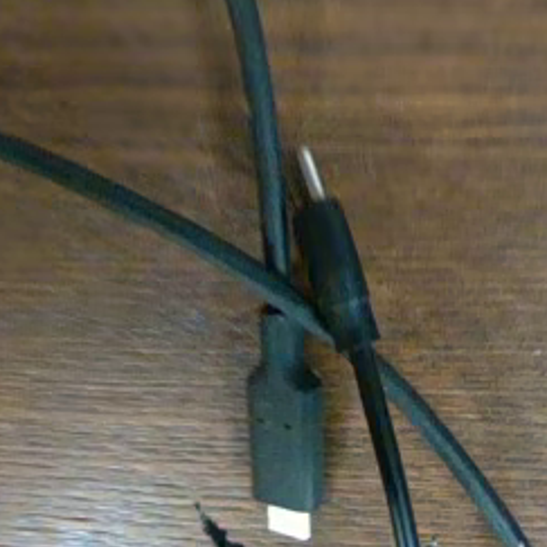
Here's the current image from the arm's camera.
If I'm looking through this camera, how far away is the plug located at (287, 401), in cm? Maybe 12.0 cm.
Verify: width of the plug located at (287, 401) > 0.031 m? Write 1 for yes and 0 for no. 0
